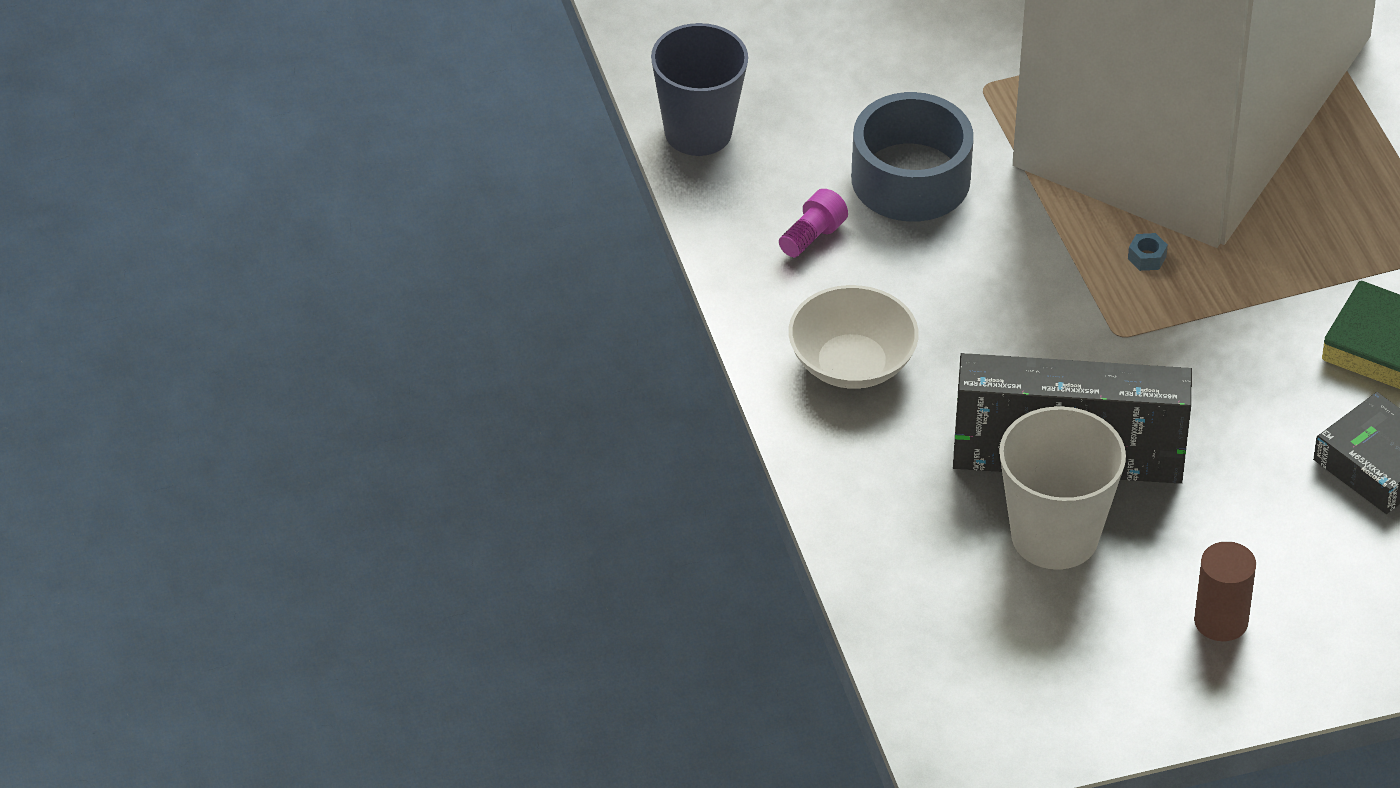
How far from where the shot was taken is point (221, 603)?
5.010 m

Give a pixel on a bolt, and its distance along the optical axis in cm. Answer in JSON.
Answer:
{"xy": [814, 221], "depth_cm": 427.2}

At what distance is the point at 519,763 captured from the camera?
16.052 feet

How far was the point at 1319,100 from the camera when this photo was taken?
172.54 inches

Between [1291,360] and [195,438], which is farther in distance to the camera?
[195,438]

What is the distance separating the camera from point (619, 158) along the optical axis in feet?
17.677

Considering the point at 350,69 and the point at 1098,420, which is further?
the point at 350,69

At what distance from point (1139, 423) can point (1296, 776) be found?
0.888 metres

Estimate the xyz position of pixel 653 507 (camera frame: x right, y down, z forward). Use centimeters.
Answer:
(-4.2, 10.2, 509.2)

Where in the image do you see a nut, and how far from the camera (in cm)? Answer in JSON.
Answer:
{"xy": [1147, 245], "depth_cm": 428.5}

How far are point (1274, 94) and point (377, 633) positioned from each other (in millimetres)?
1112

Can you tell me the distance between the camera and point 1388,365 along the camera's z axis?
4.184 metres

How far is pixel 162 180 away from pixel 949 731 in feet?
5.271

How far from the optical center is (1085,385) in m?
4.080

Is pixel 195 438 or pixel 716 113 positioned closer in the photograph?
pixel 716 113

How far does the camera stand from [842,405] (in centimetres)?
417.9

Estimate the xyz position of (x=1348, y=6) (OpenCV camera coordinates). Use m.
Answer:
(0.497, -0.297, 4.352)

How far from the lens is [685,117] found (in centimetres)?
431.4

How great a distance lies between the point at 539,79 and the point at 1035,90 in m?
1.251
